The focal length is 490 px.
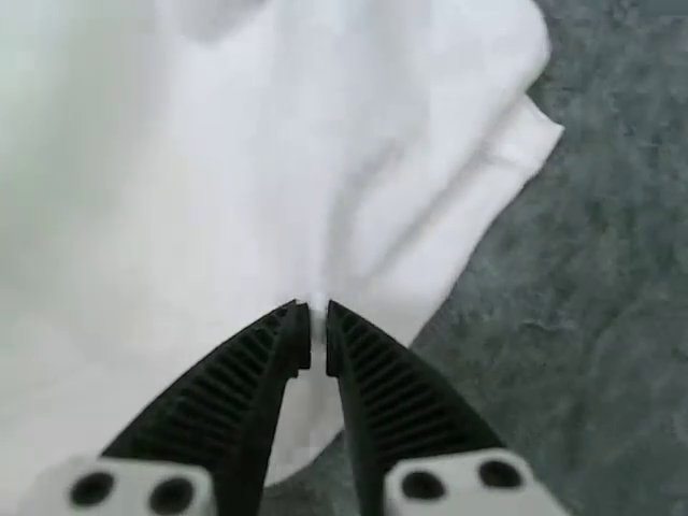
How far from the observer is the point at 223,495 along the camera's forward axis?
0.077 m

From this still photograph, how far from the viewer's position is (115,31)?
139 millimetres

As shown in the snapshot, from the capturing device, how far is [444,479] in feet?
0.245

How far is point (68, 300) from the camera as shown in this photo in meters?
0.158

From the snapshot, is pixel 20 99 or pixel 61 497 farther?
pixel 20 99

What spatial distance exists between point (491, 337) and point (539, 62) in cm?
8.6

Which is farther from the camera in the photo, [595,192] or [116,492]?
[595,192]

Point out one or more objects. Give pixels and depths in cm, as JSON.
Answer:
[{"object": "white shirt", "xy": [215, 162], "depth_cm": 14.5}]

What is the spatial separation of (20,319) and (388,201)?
0.125 m

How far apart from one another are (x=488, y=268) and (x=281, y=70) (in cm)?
8.8

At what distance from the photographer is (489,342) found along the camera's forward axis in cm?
16.3

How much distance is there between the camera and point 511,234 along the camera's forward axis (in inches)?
6.11

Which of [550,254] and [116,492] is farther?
[550,254]

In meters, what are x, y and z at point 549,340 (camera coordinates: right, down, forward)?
(0.071, 0.029, 0.163)

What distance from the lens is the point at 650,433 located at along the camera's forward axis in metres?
0.172

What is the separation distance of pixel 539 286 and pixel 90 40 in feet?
0.506

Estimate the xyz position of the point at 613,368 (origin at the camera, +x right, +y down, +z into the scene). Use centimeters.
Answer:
(9.3, 3.9, 16.6)

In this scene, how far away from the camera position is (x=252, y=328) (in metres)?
0.120
